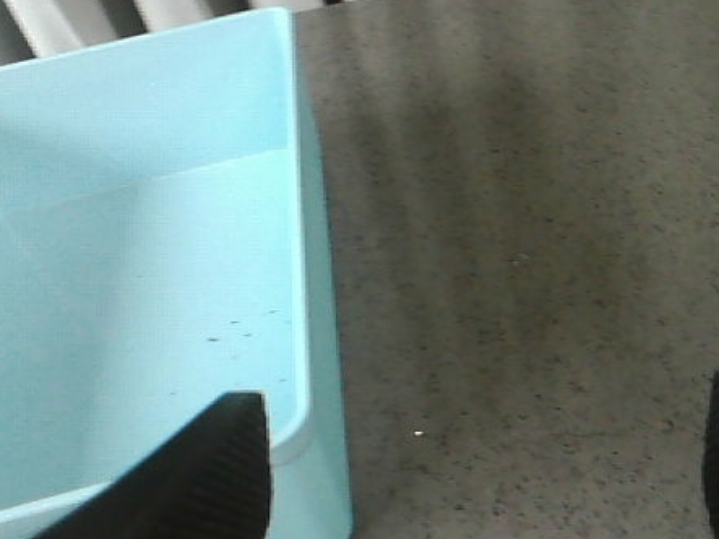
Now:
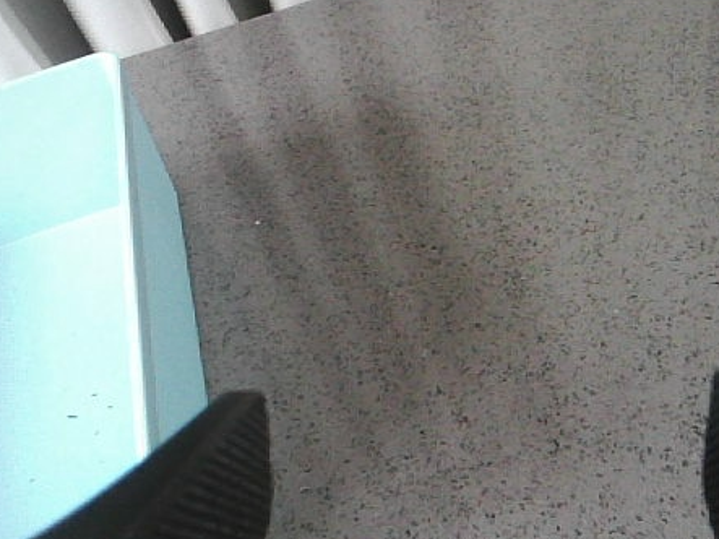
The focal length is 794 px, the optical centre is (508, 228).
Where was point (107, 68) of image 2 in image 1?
[280, 22]
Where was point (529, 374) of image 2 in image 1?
[648, 354]
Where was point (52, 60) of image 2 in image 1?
[215, 13]
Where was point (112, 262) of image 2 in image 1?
[259, 202]
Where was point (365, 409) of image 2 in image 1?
[484, 368]
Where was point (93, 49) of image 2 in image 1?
[252, 6]
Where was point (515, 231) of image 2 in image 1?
[643, 216]
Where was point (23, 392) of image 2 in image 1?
[172, 309]
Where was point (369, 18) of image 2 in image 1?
out of view
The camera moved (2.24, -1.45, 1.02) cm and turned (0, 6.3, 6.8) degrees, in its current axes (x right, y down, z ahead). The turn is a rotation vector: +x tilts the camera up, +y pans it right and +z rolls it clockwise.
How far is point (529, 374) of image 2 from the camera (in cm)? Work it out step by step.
Same point in image 1: (648, 354)
Lens distortion: small
Corrected for the turn = (648, 354) rotated by (0, -6.3, -6.8) degrees = (573, 340)
Parallax in x = 573 - 529 = 44 px
Pixels from centre = 573 - 508 = 65 px
Depth = (focal length * move right - pixels from centre * move ahead) / parallax = (794 * 2.24 - 65 * 1.02) / 44 = (1778.56 - 66.3) / 44 = 1712.26 / 44 = 38.9 cm
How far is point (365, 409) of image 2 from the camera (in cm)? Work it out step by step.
Same point in image 1: (484, 368)
Lens distortion: small
Corrected for the turn = (484, 368) rotated by (0, -6.3, -6.8) degrees = (413, 376)
Parallax in x = 413 - 365 = 48 px
Pixels from centre = 413 - 508 = -95 px
Depth = (focal length * move right - pixels from centre * move ahead) / parallax = (794 * 2.24 - (-95) * 1.02) / 48 = (1778.56 - (-96.9)) / 48 = 1875.46 / 48 = 39.1 cm
